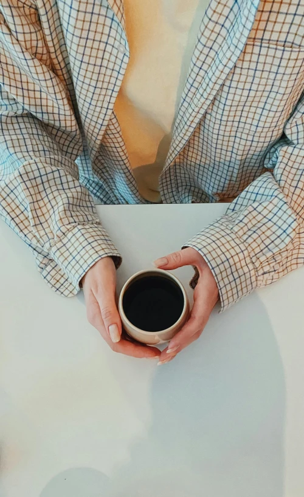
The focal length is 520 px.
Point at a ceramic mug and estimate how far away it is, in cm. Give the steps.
Pixel: (153, 334)
Endpoints: (152, 344), (155, 269)
Apparent size = √((155 - 152)² + (344 - 269)²) = 75 px
Physical size ≈ 9.2 cm
Depth = focal length · physical size / apparent size = 520 · 9.2 / 75 = 63.8 cm
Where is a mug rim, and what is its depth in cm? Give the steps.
Pixel: (160, 272)
Endpoints: (118, 307), (187, 295)
Apparent size = √((187 - 118)² + (307 - 295)²) = 70 px
Physical size ≈ 8.3 cm
Depth = focal length · physical size / apparent size = 520 · 8.3 / 70 = 61.7 cm
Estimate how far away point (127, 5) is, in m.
0.726
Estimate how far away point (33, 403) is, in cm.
69.5
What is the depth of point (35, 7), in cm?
70.5
